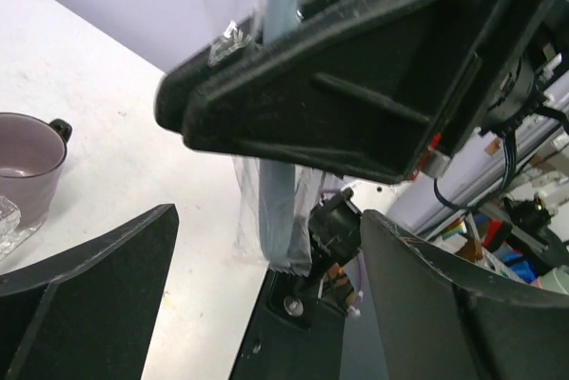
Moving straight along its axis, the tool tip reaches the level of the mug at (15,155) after 186 millimetres.
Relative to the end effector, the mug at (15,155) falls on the left.
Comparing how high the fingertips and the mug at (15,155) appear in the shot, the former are lower.
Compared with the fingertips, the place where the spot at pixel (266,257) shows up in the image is lower.
